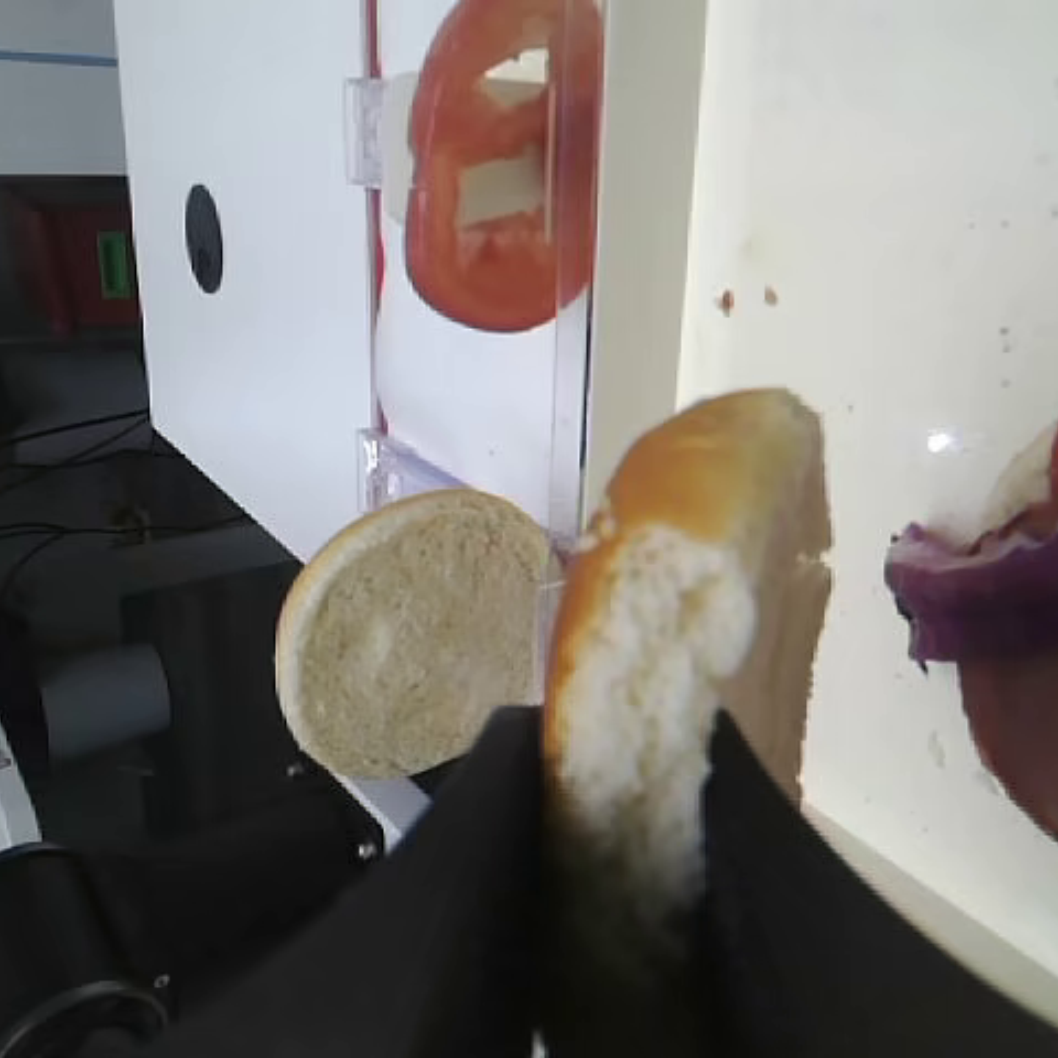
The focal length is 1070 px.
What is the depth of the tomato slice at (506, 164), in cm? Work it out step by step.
Real size: about 4.5 cm
Endpoints: (415, 160), (594, 168)
Apparent size = sqrt((594 - 415)^2 + (168 - 160)^2) = 179 px
Depth = focal length * real size / apparent size = 1070 * 4.5 / 179 = 26.9 cm
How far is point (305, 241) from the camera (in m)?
0.481
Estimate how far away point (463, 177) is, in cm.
27.7
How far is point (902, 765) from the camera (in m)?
0.250
